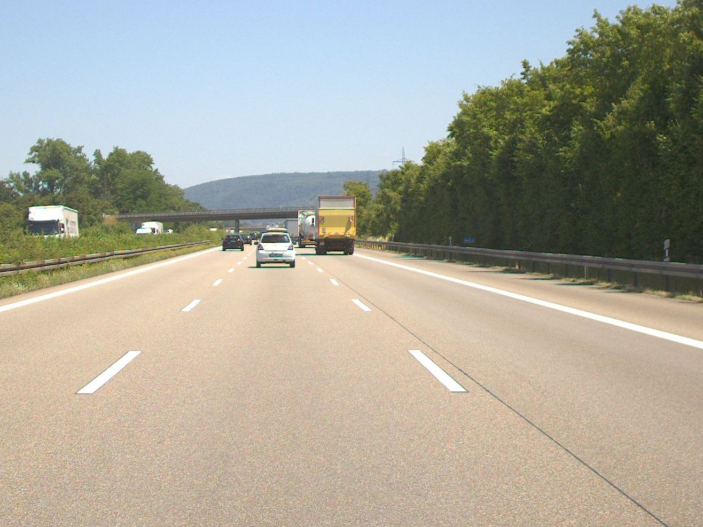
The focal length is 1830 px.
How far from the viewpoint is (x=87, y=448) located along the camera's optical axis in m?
12.7

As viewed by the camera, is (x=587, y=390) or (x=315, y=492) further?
(x=587, y=390)

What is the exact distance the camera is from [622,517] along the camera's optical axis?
9821mm

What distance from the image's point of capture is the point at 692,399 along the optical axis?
16.6 m

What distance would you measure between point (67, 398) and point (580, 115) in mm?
63403

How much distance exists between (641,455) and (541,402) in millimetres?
3630

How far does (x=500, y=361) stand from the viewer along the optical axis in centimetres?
2109

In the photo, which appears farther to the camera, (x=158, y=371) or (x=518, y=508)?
(x=158, y=371)

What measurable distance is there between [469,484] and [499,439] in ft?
7.96

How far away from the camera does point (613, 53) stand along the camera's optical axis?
67.9 meters

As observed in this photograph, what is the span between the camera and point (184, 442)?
43.3 ft

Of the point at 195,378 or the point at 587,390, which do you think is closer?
the point at 587,390

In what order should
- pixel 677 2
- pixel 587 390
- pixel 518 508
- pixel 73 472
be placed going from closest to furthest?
pixel 518 508, pixel 73 472, pixel 587 390, pixel 677 2

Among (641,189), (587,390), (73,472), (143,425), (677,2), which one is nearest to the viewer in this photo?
(73,472)

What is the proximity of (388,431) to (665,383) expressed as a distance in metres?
5.12

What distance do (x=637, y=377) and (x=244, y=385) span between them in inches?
163

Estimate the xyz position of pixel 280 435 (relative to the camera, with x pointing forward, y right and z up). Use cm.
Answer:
(1368, -53, -128)

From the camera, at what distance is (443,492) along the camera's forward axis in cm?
1070

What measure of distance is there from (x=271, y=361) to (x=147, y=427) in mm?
6777

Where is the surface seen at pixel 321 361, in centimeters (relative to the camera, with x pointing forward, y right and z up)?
(2096, -34, -111)

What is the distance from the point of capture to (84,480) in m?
11.0

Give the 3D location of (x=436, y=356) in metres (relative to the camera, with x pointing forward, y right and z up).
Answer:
(22.04, 1.02, -1.11)

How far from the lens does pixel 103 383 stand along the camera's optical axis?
17.9 meters
